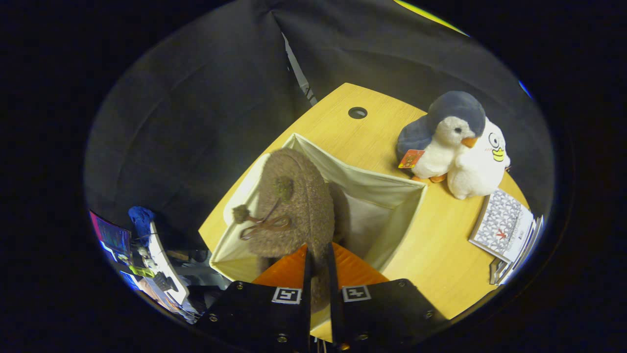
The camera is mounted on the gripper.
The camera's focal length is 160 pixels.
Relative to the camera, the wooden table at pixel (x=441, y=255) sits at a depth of 23.8 centimetres.
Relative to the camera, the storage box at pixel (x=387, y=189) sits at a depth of 20.8 centimetres.
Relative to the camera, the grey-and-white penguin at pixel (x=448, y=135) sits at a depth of 17.7 centimetres.
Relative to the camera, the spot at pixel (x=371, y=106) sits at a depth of 43.8 centimetres.
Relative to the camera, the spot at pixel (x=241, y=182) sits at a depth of 45.3 centimetres.
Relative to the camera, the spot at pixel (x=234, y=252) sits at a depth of 21.5 centimetres.
